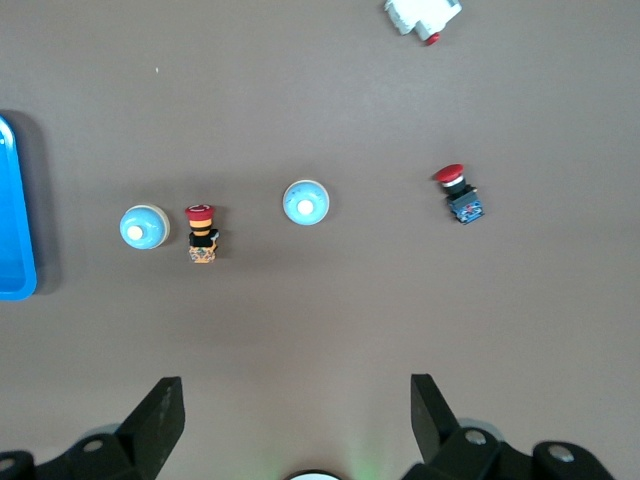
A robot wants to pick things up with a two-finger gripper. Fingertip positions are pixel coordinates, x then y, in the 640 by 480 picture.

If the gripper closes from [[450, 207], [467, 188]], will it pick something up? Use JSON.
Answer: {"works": false, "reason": "too_narrow"}

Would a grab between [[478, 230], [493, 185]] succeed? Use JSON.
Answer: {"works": false, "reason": "slips"}

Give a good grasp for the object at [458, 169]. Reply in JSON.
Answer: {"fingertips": [[438, 202], [477, 183]]}

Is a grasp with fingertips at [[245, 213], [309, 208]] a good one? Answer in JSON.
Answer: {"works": false, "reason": "finger_hits_object"}

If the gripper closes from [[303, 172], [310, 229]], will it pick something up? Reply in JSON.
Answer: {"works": true}

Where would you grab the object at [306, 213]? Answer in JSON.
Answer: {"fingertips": [[276, 196], [335, 207]]}

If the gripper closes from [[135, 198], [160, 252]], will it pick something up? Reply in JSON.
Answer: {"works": true}

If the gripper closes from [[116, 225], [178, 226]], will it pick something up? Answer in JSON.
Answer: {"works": true}

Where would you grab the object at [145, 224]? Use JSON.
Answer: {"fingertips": [[130, 200], [163, 250]]}

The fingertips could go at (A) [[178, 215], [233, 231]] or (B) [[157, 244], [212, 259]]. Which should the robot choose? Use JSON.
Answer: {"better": "A", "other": "finger_hits_object"}

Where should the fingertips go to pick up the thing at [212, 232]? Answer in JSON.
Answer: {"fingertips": [[185, 232], [226, 232]]}

